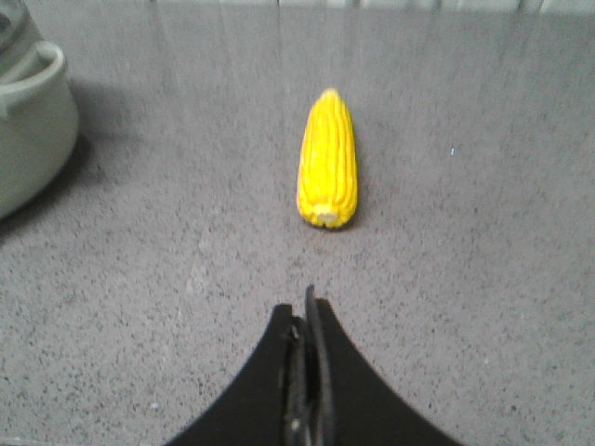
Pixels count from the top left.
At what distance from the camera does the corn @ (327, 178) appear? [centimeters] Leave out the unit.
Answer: 37.6
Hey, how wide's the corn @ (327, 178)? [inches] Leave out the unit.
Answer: 1.9
